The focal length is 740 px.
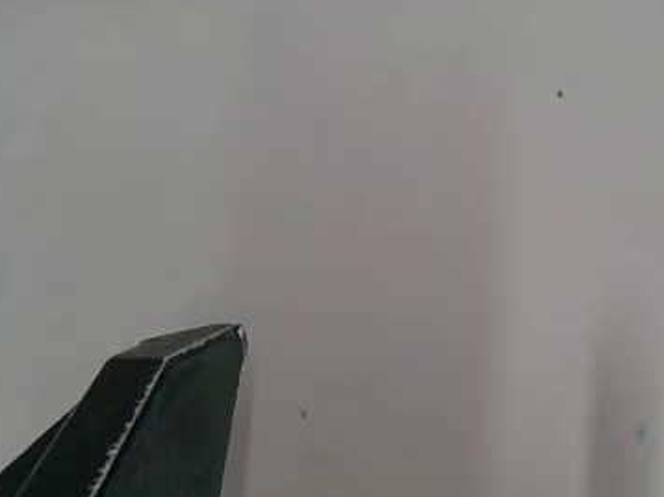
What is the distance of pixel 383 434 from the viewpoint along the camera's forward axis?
0.397ft

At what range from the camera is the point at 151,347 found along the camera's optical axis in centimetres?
8.9

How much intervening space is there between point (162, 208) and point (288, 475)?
47 mm

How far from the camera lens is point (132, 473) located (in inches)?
2.59

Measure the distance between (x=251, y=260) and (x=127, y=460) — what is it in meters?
0.06

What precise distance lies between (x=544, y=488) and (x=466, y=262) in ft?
0.14

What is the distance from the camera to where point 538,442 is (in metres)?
0.13

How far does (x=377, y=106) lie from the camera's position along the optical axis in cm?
13.1

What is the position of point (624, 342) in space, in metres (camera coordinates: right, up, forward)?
(0.056, -0.018, 0.135)

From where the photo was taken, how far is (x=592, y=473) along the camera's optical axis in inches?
5.06

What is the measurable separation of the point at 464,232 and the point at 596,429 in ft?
0.15

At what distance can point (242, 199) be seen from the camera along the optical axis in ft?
0.41

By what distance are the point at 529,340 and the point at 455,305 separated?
16 mm

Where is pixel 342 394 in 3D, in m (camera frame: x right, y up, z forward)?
(0.002, -0.024, 0.121)

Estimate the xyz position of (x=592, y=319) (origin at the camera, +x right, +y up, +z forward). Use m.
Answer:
(0.049, -0.013, 0.134)

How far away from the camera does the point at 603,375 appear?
132 mm

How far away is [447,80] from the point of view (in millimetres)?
135

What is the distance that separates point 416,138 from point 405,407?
4.7 cm
